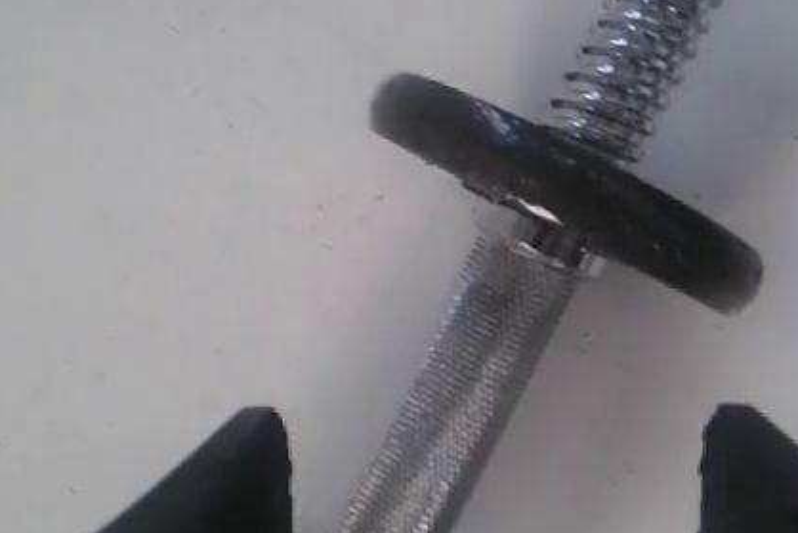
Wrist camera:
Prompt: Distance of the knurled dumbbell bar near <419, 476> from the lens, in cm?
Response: 19.2 cm

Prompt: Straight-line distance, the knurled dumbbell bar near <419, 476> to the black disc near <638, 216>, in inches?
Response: 2.9 in

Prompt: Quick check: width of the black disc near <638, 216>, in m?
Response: 0.014 m

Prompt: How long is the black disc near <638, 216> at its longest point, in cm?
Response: 8.2 cm

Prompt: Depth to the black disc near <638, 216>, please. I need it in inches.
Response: 6.3 in

